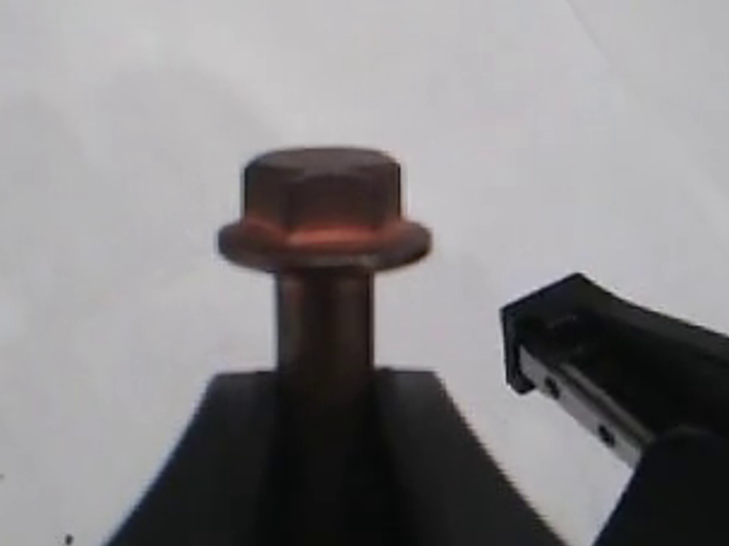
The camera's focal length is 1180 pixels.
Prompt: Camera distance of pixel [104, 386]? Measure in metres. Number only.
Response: 0.352

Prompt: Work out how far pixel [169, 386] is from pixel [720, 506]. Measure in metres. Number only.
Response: 0.220

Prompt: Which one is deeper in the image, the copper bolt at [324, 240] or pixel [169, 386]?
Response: pixel [169, 386]

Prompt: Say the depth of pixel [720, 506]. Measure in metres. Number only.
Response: 0.179

